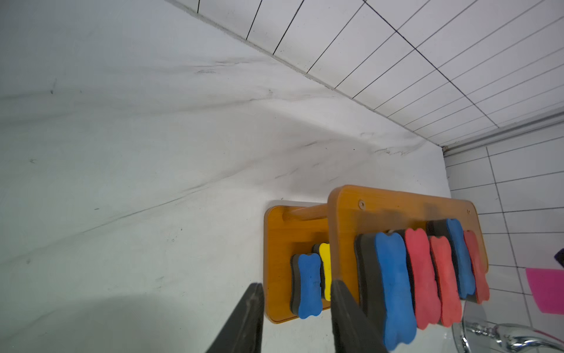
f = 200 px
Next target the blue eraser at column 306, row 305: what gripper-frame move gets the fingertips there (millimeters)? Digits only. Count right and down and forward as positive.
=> (18, 156, 90)
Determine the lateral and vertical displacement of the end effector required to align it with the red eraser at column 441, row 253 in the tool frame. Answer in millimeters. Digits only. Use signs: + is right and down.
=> (140, 55)
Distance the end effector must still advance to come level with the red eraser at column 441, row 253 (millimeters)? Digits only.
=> 73
